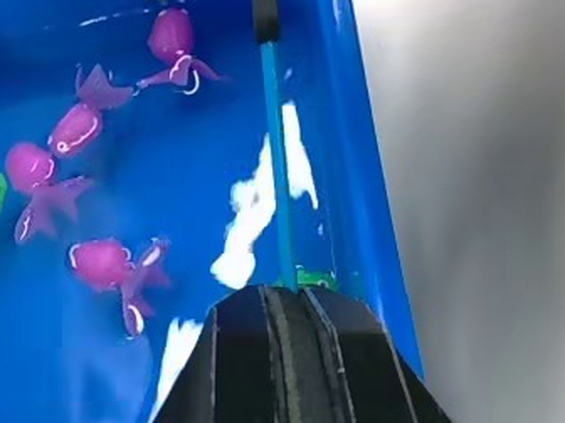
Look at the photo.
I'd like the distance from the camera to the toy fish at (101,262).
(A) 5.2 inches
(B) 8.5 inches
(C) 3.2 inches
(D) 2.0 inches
B
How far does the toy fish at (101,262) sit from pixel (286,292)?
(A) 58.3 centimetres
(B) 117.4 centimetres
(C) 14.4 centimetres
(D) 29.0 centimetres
C
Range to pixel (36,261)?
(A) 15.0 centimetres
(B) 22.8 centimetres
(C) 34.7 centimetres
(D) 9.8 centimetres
B
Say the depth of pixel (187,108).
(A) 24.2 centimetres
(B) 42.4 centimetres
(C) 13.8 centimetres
A
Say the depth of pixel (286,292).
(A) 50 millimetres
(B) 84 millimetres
B
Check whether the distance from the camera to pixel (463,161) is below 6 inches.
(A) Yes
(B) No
B
